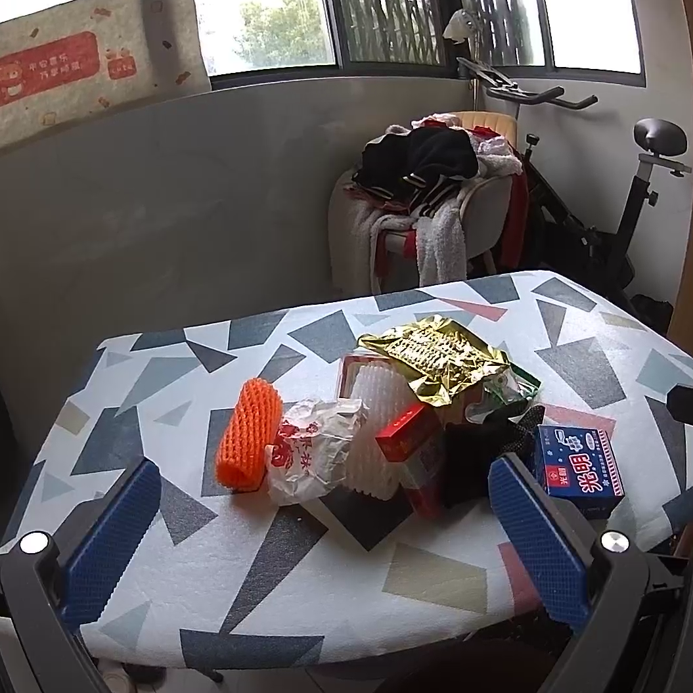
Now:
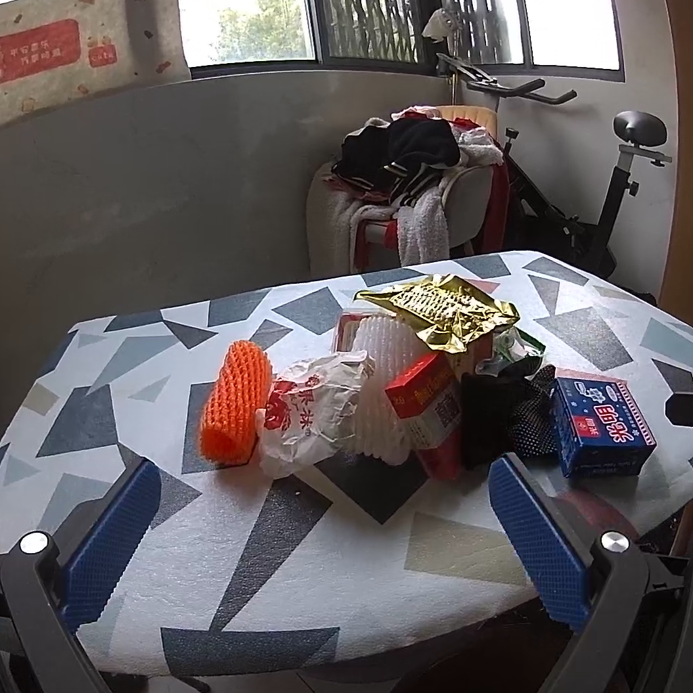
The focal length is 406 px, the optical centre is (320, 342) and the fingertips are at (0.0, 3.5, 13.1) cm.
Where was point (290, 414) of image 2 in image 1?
[292, 455]
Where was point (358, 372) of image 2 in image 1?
[352, 422]
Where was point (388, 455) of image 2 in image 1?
[377, 492]
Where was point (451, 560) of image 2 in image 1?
[423, 587]
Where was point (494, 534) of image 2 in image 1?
[464, 566]
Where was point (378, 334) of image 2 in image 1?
[373, 383]
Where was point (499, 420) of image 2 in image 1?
[480, 463]
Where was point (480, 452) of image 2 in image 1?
[460, 492]
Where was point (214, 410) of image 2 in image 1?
[228, 447]
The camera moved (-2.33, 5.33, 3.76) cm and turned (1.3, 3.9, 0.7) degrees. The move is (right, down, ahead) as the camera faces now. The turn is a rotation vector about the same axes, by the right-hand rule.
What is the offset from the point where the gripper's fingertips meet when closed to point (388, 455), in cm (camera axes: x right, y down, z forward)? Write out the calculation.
Match in image 1: (377, 492)
Lens distortion: too large to triangulate
Estimated depth: about 29.6 cm
Right of the camera: about 5.1 cm
Down from the camera: about 8.6 cm
Offset = (right, down, depth) - fingertips = (5.1, 8.6, 29.6) - (0.0, 3.5, 13.1) = (5.1, 5.1, 16.5) cm
Between the fingers? no
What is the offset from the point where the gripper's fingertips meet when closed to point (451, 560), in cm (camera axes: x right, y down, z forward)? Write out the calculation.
Match in image 1: (423, 587)
Lens distortion: significant, but it mostly cancels in the depth
Without the rotation = (423, 587) rotated by (-1.3, -3.9, -0.7) degrees = (398, 595)
Disparity in x = 398 - 451 = -53 px
Pixels from centre = 398 - 320 = 78 px
Depth = (focal length * move right - pixels from centre * move ahead) / disparity = (406 * (-2.33) - 78 * 3.76) / (-53) = (-945.98 - 293.28) / (-53) = -1239.26 / (-53) = 23.4 cm
Right of the camera: about 8.8 cm
Down from the camera: about 14.7 cm
Offset = (right, down, depth) - fingertips = (8.8, 14.7, 23.4) - (0.0, 3.5, 13.1) = (8.8, 11.2, 10.3) cm
Between the fingers? no
